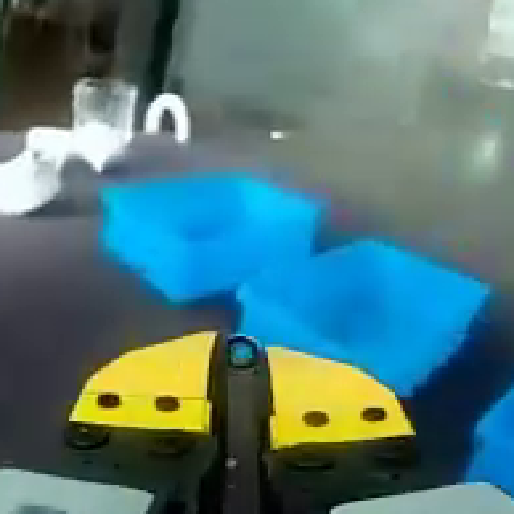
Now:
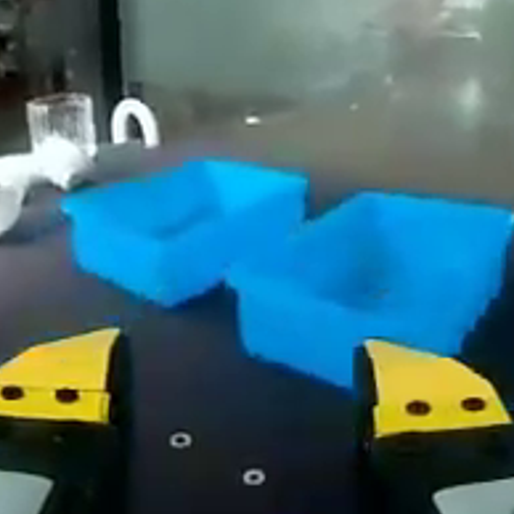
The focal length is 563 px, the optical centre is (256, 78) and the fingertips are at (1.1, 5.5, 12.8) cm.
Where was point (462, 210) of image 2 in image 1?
[444, 274]
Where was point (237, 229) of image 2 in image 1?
[253, 246]
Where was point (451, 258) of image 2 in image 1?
[425, 314]
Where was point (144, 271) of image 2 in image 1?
[163, 267]
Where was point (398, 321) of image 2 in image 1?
[364, 355]
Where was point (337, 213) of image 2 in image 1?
[339, 252]
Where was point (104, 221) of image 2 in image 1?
[138, 214]
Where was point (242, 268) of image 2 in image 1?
[251, 284]
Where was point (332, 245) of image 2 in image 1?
[329, 279]
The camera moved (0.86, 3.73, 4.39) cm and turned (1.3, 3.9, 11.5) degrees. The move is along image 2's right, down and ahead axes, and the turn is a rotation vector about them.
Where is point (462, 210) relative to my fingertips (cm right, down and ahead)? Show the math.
In image 1: (444, 274)
Lens distortion: too large to triangulate
Estimated depth ≈ 35.5 cm
Right of the camera ≈ 13.9 cm
Down from the camera ≈ 8.9 cm
Offset = (right, down, depth) - fingertips = (13.9, 8.9, 35.5) - (1.1, 5.5, 12.8) = (12.8, 3.4, 22.7) cm
If I closed now, would that point be between the fingertips? no
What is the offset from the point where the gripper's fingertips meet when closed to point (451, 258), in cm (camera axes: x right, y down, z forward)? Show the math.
In image 1: (425, 314)
Lens distortion: too large to triangulate
Estimated depth ≈ 35.1 cm
Right of the camera ≈ 13.2 cm
Down from the camera ≈ 12.2 cm
Offset = (right, down, depth) - fingertips = (13.2, 12.2, 35.1) - (1.1, 5.5, 12.8) = (12.1, 6.7, 22.3) cm
If I closed now, would that point be between the fingertips? no
